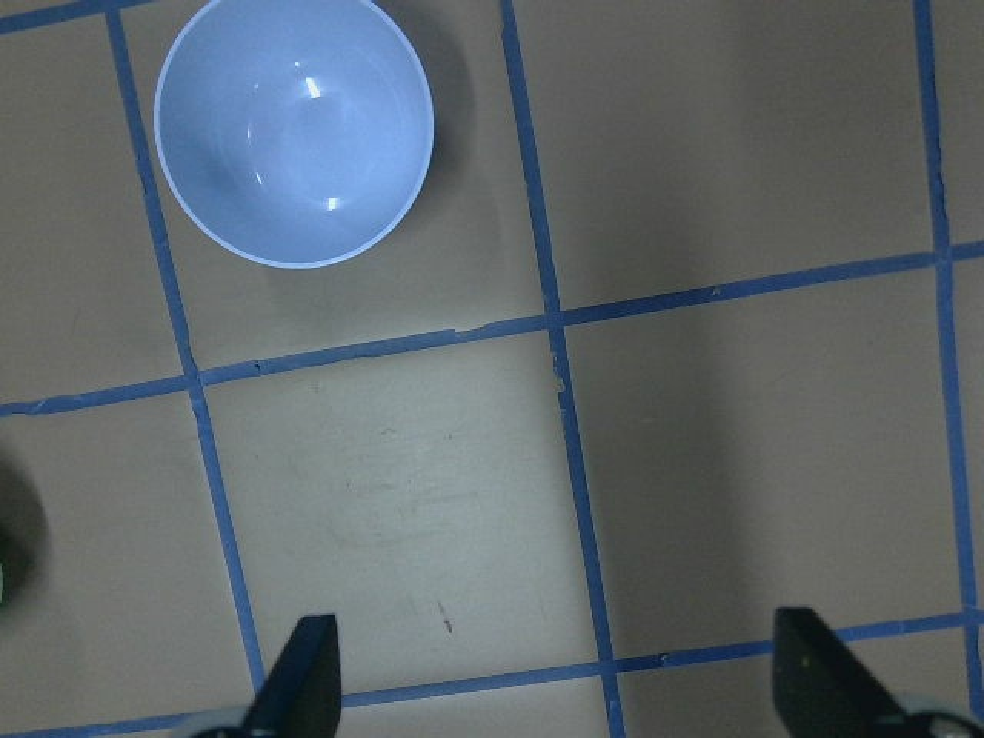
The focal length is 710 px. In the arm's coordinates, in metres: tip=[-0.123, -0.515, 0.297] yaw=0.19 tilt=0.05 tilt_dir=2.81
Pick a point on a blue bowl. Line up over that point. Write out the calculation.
Blue bowl: pixel (295, 108)
Going straight down, the gripper lands at: (539, 418)
Gap right in the picture ≈ -0.145 m
Gap up in the picture ≈ 0.195 m
Picture right, in the arm's axes = (cos(yaw), sin(yaw)) = (cos(0.19), sin(0.19)) = (0.982, 0.189)
Picture up, in the arm's axes = (-sin(yaw), cos(yaw)) = (-0.189, 0.982)
Move = gap right · picture right + gap up · picture up = -0.145 · (0.982, 0.189) + 0.195 · (-0.189, 0.982) = (-0.179, 0.164) m
New position = tip + move = (-0.123, -0.515) + (-0.179, 0.164) = (-0.302, -0.351) m
Distance to move = √((-0.179)² + 0.164²) = 0.243 m
Lined up to begin with (within 0.02 m)? 0.243 ≥ 0.02, so no
